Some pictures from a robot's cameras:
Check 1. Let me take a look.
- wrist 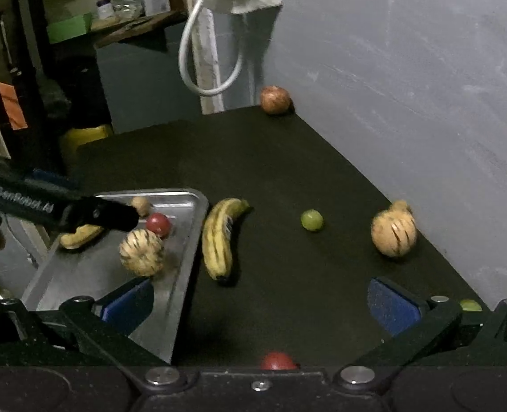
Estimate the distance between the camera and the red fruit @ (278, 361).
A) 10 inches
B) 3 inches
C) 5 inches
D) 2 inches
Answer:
A) 10 inches
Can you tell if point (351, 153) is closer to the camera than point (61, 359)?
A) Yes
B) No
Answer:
B) No
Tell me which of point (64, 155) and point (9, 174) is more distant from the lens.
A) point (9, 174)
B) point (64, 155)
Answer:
B) point (64, 155)
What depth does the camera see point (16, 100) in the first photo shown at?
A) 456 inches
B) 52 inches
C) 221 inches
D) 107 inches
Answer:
B) 52 inches
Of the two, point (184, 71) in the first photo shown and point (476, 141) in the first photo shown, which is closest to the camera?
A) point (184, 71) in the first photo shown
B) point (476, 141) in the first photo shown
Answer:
B) point (476, 141) in the first photo shown
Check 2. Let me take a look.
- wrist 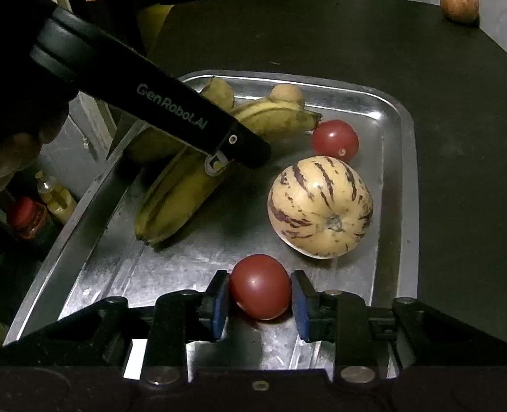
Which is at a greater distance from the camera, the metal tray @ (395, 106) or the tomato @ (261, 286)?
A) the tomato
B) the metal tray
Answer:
B) the metal tray
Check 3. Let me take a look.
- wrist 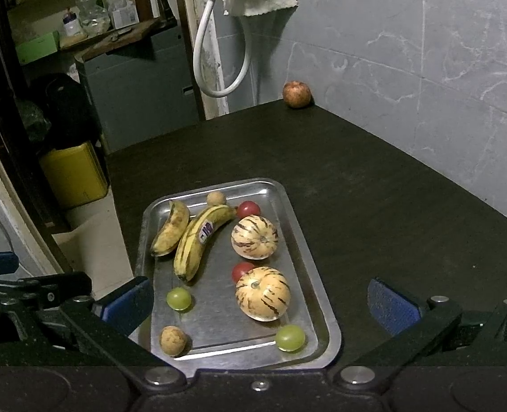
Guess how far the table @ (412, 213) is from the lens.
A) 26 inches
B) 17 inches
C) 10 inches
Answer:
B) 17 inches
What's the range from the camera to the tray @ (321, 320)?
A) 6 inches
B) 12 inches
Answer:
B) 12 inches
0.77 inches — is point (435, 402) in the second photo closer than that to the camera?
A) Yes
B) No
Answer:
B) No
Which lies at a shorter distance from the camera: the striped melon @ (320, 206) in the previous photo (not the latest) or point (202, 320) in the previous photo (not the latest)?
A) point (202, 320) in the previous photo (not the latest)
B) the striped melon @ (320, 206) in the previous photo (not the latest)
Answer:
A) point (202, 320) in the previous photo (not the latest)
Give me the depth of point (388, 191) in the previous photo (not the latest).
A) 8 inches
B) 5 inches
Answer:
A) 8 inches
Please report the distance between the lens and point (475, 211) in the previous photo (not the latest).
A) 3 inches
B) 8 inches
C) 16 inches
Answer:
B) 8 inches
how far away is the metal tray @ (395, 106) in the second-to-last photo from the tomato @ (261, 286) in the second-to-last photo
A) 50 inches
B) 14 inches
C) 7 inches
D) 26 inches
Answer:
C) 7 inches
